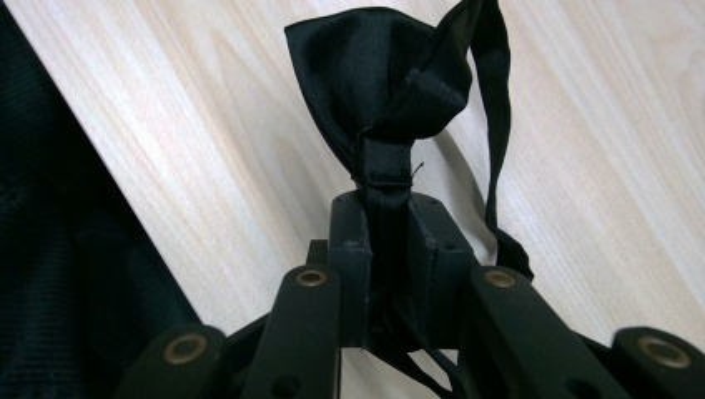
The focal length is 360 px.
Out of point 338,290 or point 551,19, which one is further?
point 551,19

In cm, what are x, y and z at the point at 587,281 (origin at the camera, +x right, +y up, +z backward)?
(10.5, -3.7, -16.0)

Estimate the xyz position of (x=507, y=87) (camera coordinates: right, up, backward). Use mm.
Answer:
(70, 50, -161)

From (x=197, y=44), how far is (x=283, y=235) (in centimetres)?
8.8

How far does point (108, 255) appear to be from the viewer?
0.219 meters

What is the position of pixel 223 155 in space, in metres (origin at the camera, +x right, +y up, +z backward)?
(-0.053, 0.018, -0.149)

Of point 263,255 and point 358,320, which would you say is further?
point 263,255

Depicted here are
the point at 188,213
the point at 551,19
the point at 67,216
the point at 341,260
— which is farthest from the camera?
the point at 67,216

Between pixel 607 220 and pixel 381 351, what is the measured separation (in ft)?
0.424

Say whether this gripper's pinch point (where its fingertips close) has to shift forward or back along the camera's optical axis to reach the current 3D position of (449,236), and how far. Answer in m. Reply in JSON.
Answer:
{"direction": "back", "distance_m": 0.031}

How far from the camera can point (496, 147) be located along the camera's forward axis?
0.523 ft

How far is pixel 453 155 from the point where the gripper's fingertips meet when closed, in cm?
6.3

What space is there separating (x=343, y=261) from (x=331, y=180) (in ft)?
0.257

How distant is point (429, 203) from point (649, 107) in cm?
14.5

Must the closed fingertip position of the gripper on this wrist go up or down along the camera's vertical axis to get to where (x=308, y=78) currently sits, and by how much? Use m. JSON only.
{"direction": "up", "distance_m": 0.038}

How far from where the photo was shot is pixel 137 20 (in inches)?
5.87

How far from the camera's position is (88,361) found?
180mm

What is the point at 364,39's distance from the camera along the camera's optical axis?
3.57 inches

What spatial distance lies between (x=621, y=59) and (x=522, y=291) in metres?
0.160

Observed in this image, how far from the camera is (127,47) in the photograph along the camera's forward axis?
5.82 inches

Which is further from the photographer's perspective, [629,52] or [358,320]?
[629,52]

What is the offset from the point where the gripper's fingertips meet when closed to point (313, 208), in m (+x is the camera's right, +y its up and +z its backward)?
(-0.025, 0.003, -0.038)

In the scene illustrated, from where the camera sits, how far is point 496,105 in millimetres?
160

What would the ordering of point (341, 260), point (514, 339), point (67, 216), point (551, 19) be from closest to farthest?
1. point (514, 339)
2. point (341, 260)
3. point (551, 19)
4. point (67, 216)

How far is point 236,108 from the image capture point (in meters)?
0.150

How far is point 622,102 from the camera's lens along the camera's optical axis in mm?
167

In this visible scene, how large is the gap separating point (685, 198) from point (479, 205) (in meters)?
0.100
